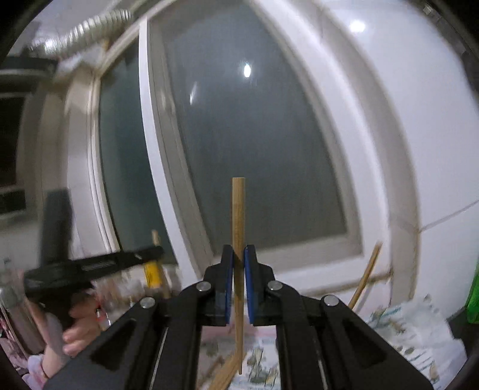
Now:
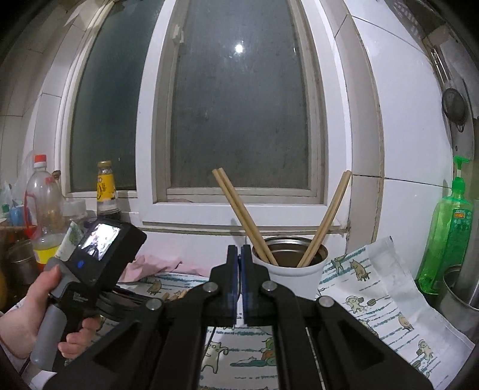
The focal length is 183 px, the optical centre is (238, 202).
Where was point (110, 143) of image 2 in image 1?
[148, 226]
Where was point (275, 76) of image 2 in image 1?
[277, 125]
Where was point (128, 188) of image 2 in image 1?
[176, 263]
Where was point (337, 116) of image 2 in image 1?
[359, 152]
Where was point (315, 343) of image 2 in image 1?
on the gripper
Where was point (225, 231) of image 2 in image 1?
hidden
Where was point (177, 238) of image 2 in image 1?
hidden
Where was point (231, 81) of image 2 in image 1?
[234, 147]
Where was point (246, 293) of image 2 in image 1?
on the gripper
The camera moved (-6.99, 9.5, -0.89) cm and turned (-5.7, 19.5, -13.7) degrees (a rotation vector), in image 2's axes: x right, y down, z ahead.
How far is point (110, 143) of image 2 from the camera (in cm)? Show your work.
In image 1: (148, 226)
Lens distortion: too large to triangulate
Estimated depth ~ 36.3 cm
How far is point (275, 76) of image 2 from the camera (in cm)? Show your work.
In image 1: (277, 125)
Lens distortion: too large to triangulate
Estimated depth ~ 29.1 cm
